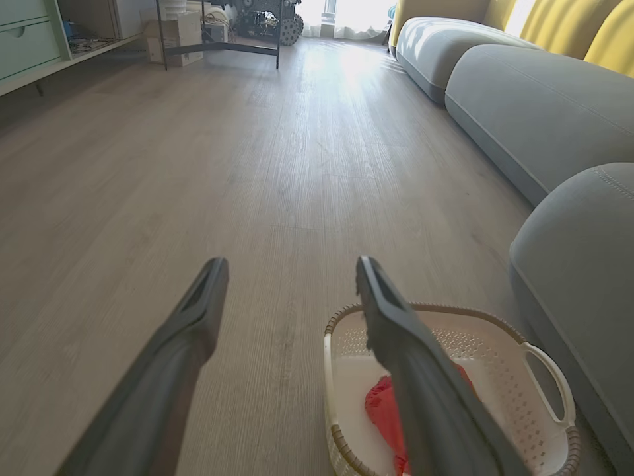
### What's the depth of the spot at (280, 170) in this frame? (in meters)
Roughly 1.12 m.

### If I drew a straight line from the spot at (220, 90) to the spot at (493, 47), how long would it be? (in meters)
Roughly 1.35 m in a straight line.

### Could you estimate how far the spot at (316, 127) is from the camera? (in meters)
I'd estimate 1.45 m.

